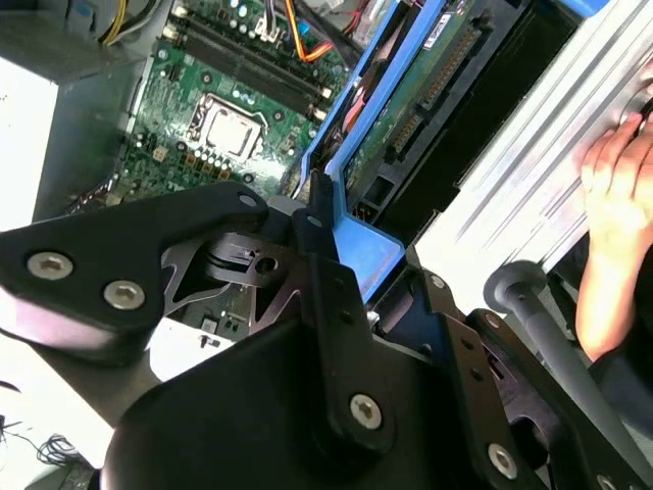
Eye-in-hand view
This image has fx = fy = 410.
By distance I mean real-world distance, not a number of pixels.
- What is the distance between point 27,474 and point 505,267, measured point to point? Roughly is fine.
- around 2.35 m
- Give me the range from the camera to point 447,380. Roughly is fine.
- around 0.08 m
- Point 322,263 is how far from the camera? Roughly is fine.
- around 0.09 m
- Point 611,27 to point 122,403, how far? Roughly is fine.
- around 0.50 m
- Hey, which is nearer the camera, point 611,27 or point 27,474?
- point 611,27
